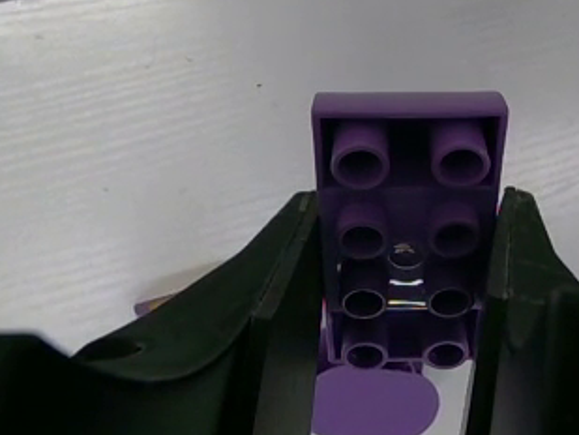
Input: Could you estimate how far the purple brick at <411, 145> is from the camera?
Output: Close to 4.8 inches.
Input: Which is closer: point <508, 252>, point <493, 14>?
Output: That's point <508, 252>.
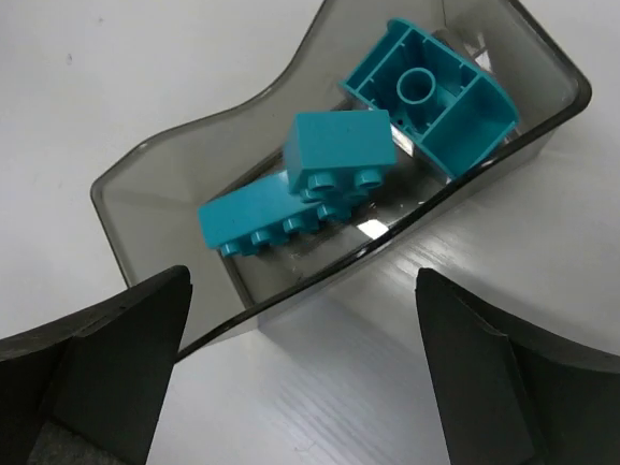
Input: Could you estimate how far the smoky dark grey tub at <149, 189> is from the camera?
Output: Close to 7.3 inches.
Input: Which is closer: point <71, 358>, point <96, 77>?
Output: That's point <71, 358>.
